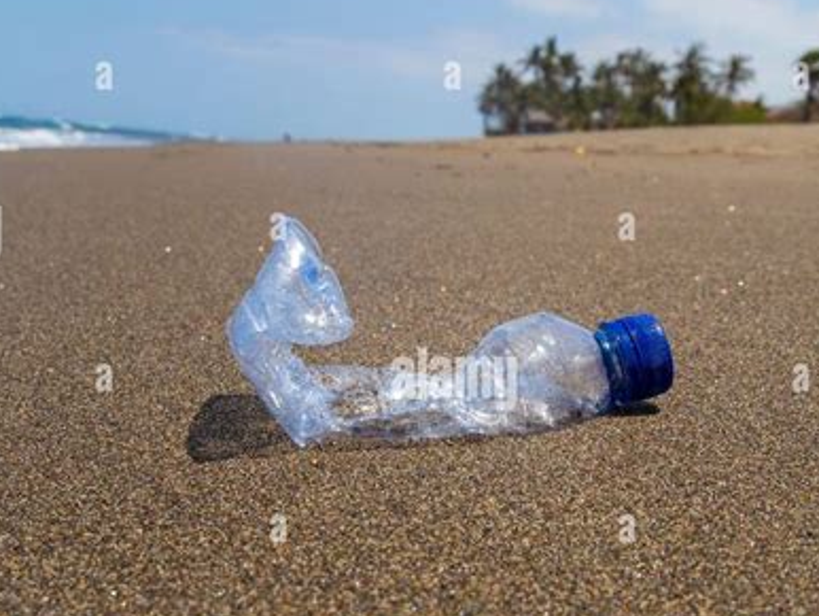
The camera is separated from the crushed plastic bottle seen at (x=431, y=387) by 34.2cm.
